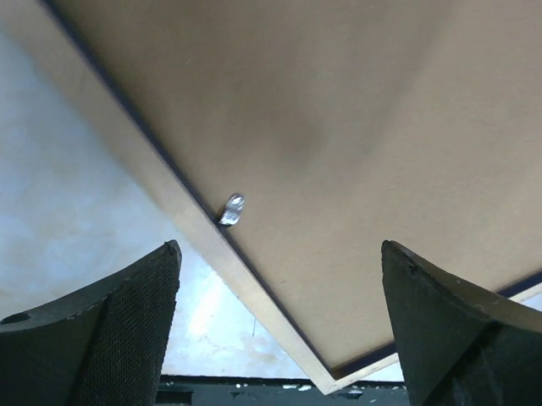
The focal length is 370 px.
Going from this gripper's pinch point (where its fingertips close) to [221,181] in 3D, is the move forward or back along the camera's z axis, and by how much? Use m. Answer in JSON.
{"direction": "forward", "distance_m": 0.030}

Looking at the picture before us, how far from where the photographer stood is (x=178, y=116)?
157 millimetres

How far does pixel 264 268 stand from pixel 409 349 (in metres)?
0.12

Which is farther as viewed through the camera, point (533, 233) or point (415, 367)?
point (533, 233)

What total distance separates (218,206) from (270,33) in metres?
0.09

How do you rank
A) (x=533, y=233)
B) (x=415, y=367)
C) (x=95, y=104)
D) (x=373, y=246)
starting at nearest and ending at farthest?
(x=415, y=367) < (x=95, y=104) < (x=373, y=246) < (x=533, y=233)

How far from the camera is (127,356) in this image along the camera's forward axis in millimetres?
96

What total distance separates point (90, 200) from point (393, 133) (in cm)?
15.1

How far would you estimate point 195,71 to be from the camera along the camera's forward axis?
148 millimetres

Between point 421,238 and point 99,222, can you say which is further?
point 421,238

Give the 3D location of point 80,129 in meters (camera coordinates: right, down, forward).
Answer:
(-0.078, -0.030, 0.152)

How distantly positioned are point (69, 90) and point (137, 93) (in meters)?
0.03

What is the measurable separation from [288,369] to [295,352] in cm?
4.0

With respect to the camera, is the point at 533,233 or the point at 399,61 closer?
the point at 399,61

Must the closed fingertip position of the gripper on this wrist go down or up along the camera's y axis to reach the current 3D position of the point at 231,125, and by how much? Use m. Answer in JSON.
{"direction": "up", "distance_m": 0.054}

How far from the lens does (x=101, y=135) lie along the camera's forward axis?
155mm

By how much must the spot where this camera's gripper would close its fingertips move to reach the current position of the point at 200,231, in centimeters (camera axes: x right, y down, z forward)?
(-4.2, -0.4, 4.6)

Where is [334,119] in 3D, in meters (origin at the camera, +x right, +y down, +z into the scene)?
(0.031, -0.040, 0.174)

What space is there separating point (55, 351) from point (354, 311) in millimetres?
229

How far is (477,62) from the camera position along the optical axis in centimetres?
17.1

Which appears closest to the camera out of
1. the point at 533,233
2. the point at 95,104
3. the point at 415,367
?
the point at 415,367

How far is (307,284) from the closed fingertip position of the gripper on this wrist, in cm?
9.6

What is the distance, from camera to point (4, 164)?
0.15 m

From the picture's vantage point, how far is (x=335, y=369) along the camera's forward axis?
299 mm

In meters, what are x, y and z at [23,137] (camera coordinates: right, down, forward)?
(-0.100, -0.026, 0.149)

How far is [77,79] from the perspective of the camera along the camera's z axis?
0.463 ft

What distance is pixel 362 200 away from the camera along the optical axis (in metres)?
0.21
